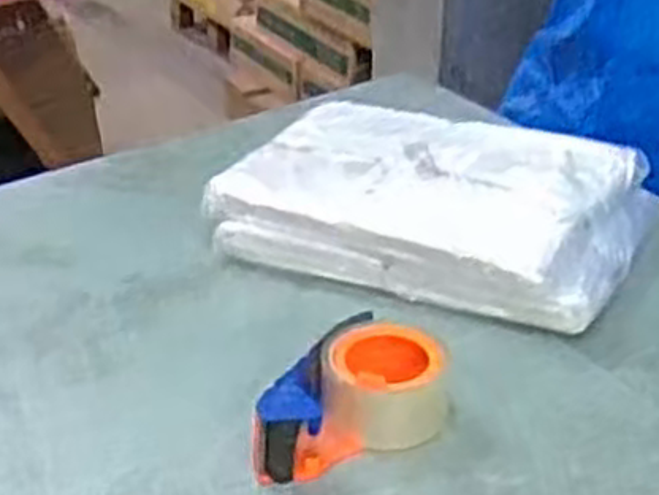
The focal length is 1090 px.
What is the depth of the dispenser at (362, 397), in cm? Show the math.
Opposite edges: (253, 423), (447, 360)
Physical size ≈ 14.1 cm
Size in the image = √((447 − 253)² + (423 − 360)²) = 204 px
Distance from the camera = focal length × physical size / size in the image = 1090 × 14.1 / 204 = 75.3 cm
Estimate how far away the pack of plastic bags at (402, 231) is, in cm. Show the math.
Opposite edges: (210, 180), (628, 272)
Physical size ≈ 38.3 cm
Size in the image = √((628 − 210)² + (272 − 180)²) = 428 px
Distance from the camera = focal length × physical size / size in the image = 1090 × 38.3 / 428 = 97.5 cm
